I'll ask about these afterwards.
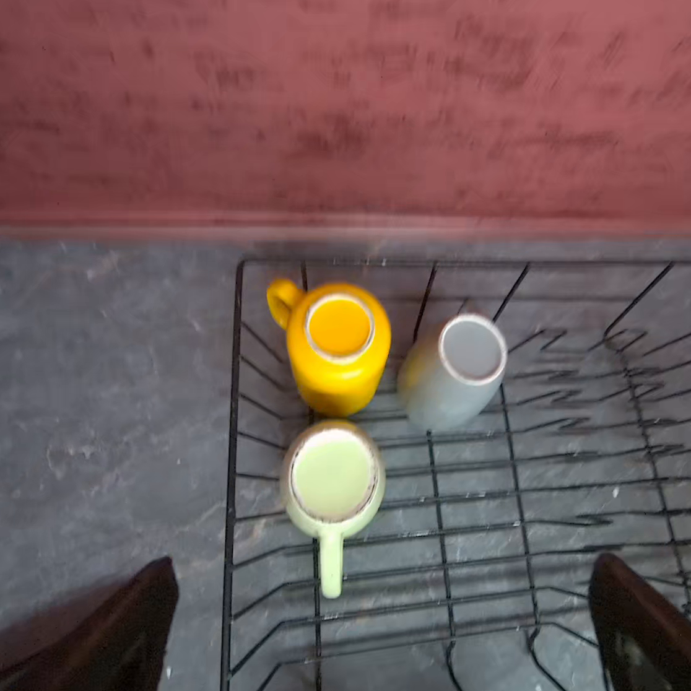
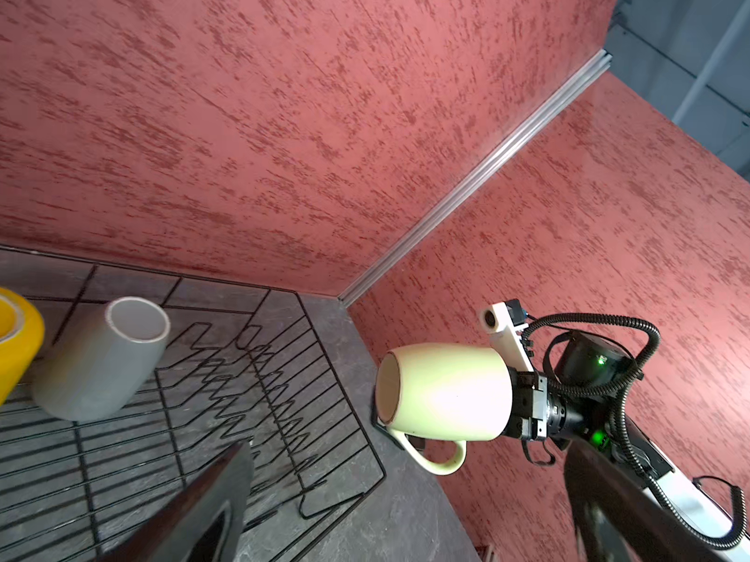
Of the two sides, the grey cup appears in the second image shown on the left.
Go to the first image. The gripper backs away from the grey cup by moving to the left.
